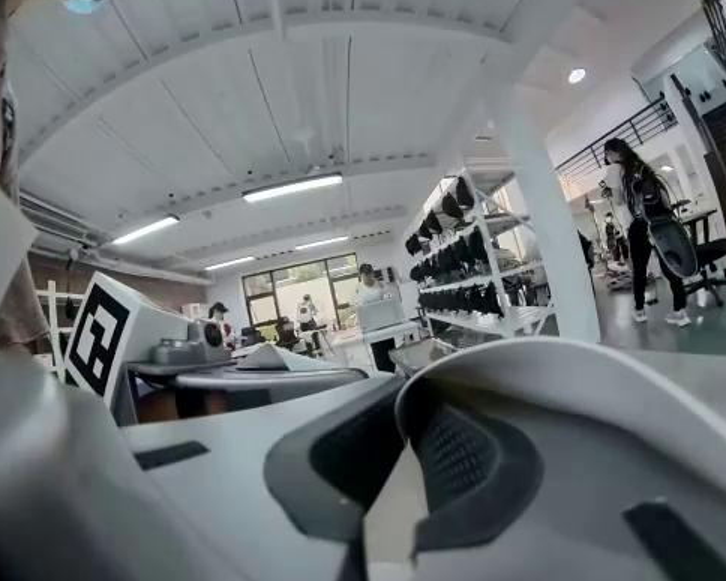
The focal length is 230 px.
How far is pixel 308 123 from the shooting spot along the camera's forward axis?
6.388 ft

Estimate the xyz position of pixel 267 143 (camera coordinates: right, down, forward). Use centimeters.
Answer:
(-107.2, -151.1, 211.6)

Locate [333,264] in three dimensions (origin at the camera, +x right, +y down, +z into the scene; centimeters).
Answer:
(-66.8, -56.9, 519.3)

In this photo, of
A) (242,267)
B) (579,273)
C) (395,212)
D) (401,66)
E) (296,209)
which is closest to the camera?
(579,273)

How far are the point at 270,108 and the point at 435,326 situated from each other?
3406mm

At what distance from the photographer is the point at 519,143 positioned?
1251mm

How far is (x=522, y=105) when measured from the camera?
1.177 meters

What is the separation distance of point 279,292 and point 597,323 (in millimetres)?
5461

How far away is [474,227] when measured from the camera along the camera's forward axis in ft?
4.806

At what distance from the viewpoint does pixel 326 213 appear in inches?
170.46

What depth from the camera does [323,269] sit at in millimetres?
5221

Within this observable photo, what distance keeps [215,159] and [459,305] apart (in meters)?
3.014

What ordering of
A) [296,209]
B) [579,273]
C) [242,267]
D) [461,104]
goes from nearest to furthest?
1. [579,273]
2. [461,104]
3. [296,209]
4. [242,267]

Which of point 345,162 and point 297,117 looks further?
point 345,162

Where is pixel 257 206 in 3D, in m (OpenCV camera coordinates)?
(-1.735, -1.299, 3.465)

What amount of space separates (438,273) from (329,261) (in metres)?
3.314

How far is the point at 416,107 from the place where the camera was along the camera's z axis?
184.6 cm

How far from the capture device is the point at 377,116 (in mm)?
1952

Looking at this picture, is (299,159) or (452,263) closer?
(452,263)

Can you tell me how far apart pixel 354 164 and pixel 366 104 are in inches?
39.43

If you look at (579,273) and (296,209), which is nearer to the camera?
(579,273)

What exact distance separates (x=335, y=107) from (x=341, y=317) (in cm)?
418.3

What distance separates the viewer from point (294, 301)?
5.245 m
